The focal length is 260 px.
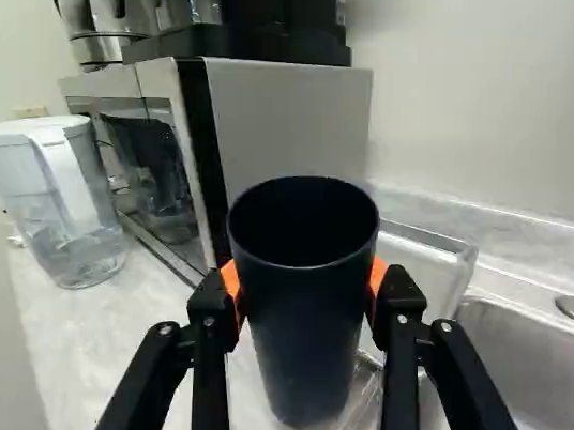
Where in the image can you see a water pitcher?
(51, 195)

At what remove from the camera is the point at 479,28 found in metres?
0.381

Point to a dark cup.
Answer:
[310,328]

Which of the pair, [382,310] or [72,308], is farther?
[72,308]

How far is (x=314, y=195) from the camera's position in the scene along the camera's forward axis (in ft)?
0.555

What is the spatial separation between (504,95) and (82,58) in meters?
0.737

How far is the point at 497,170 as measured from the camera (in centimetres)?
42.9

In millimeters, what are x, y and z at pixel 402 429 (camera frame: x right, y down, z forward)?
(37, 69, 80)

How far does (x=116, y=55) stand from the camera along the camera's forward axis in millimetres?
480

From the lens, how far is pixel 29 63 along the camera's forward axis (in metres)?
0.573

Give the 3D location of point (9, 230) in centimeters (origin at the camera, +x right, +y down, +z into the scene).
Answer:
(-65.2, 3.6, 62.5)

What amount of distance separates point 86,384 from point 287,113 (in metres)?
0.388

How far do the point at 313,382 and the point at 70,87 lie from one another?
0.614 m

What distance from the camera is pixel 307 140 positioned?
36.9cm

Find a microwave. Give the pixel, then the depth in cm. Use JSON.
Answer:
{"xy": [283, 120], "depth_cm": 32.2}

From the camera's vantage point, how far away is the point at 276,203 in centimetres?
16.8

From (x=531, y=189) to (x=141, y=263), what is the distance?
0.709 m

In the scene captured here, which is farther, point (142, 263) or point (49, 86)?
point (49, 86)

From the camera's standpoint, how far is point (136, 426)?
90 mm

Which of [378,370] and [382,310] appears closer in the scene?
[382,310]

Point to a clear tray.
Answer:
(429, 260)
